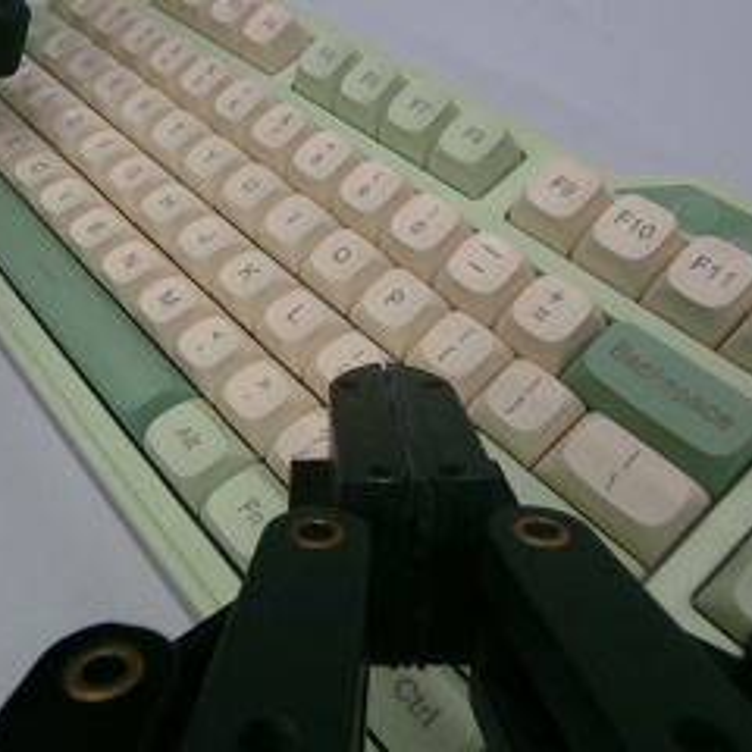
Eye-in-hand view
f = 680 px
- Does the Backspace key have a width larger than 4cm?
- No
- What depth would a depth sensor at the camera report for the keyboard? Use centimetres.
- Roughly 19.3cm.
- distance from camera to the Backspace key? Use centimetres.
- 12.9cm.
- dist the keyboard @ (133, 202) to the Backspace key @ (668, 408)? Use centimetres.
- ~14.7cm
